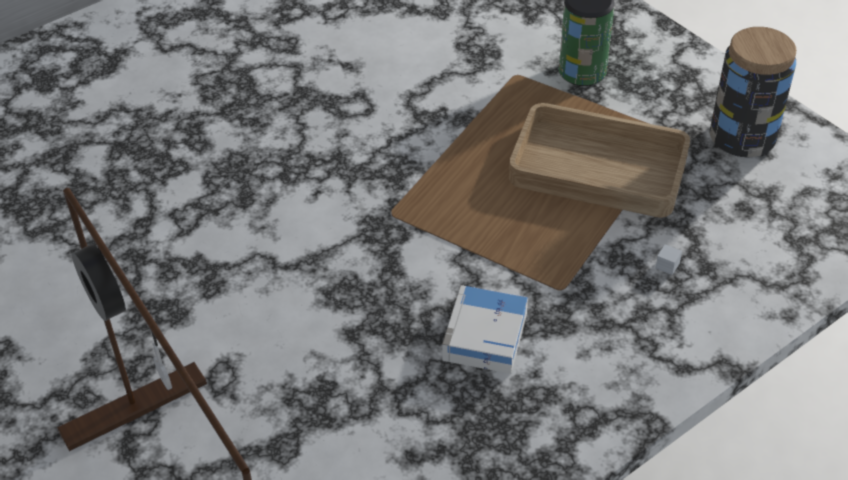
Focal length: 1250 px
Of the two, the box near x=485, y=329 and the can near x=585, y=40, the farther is the can.
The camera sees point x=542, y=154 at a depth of 161 cm.
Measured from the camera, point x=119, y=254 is 150 cm away.
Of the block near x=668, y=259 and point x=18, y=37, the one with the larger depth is point x=18, y=37.
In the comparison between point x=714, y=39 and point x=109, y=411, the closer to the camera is point x=109, y=411.
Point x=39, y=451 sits 131 cm from the camera.
